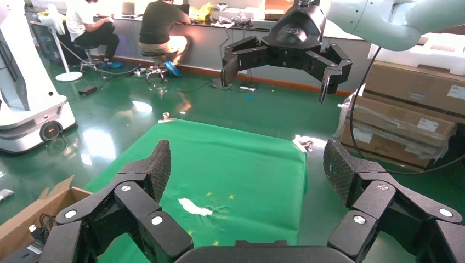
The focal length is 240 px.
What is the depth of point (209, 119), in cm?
232.5
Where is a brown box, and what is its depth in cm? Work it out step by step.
Position in the image: (423, 90)
Opposite edges: (413, 110), (424, 68)
Apparent span = √((424 - 413)² + (110 - 68)²) = 43 px
Actual span ≈ 26.8 cm
Distance from the camera = focal length × actual span / apparent span = 240 × 26.8 / 43 = 149.6 cm
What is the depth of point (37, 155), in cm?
176.5
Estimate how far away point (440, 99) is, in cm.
146.5
